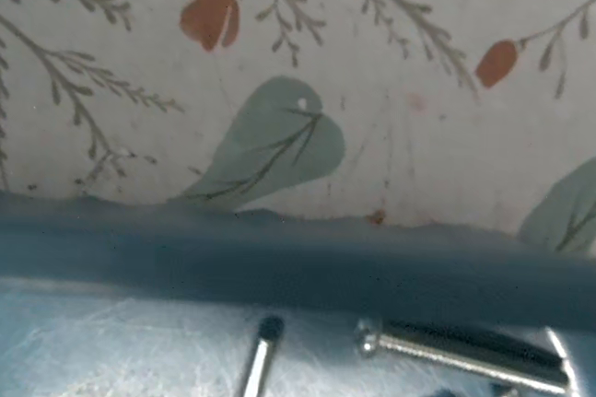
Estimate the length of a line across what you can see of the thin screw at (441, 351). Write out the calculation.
Physical span: about 4.4 cm
Endpoints: (357, 334), (567, 378)
Span in the image = sqrt((567 - 357)^2 + (378 - 334)^2) = 215 px
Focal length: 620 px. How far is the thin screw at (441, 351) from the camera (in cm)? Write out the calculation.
Distance from the camera = focal length * physical span / span in the image = 620 * 4.4 / 215 = 12.7 cm
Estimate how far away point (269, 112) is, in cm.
11.8
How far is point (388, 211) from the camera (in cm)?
12.2
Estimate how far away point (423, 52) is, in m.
0.115
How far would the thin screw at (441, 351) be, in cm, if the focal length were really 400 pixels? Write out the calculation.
Distance from the camera = focal length * physical span / span in the image = 400 * 4.4 / 215 = 8.2 cm
